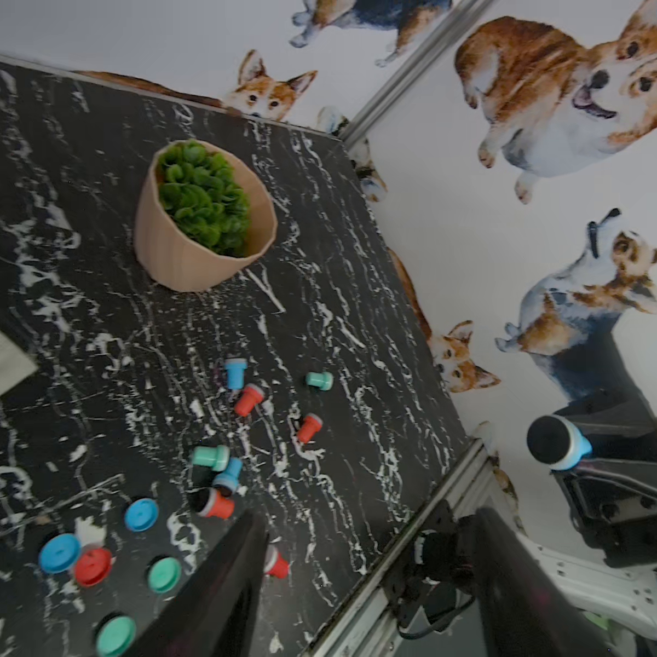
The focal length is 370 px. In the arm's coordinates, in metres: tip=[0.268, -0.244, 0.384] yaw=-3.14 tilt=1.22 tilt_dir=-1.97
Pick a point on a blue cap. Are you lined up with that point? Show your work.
Blue cap: at (61, 553)
Where the gripper would land, going straight down: (57, 561)
Error right in the image ≈ 0.000 m
Error up in the image ≈ 0.005 m
Image right, in the arm's axes = (cos(yaw), sin(yaw)) = (cos(-3.14), sin(-3.14)) = (-1.000, -0.002)
Image up, in the arm's axes = (-sin(yaw), cos(yaw)) = (0.002, -1.000)
Move = error right * image right + error up * image up = 0.000 * (-1.000, -0.002) + 0.005 * (0.002, -1.000) = (0.000, -0.005) m
New position = tip + move = (0.268, -0.244) + (0.000, -0.005) = (0.268, -0.249) m
Length of the move = sqrt(0.000^2 + (-0.005)^2) = 0.005 m
Lined up (within 0.02 m)? 0.005 < 0.02, so yes
